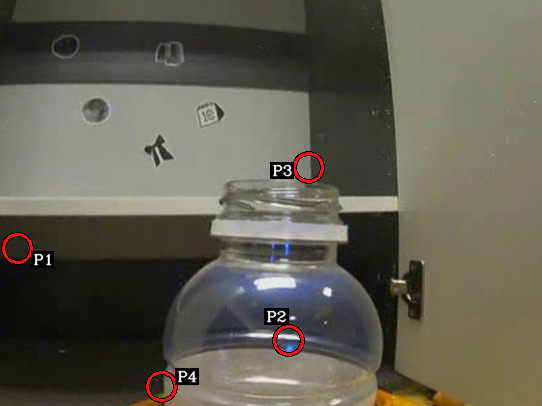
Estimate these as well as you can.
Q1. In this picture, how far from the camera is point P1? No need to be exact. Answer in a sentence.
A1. The range from the camera to point P1 is 50 centimeters.

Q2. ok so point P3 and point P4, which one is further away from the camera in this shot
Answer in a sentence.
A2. Of the pair point P3 and point P4, the one farther out is point P3.

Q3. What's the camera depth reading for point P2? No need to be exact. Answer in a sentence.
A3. From where the picture was taken, point P2 is about 10 centimeters away.

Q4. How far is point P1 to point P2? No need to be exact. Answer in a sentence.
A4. The vector from point P1 to point P2 has a length of 53 centimeters.

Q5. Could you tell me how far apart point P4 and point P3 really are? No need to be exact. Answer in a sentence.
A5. Taking depth into account, point P4 and point P3 are 43 centimeters apart.

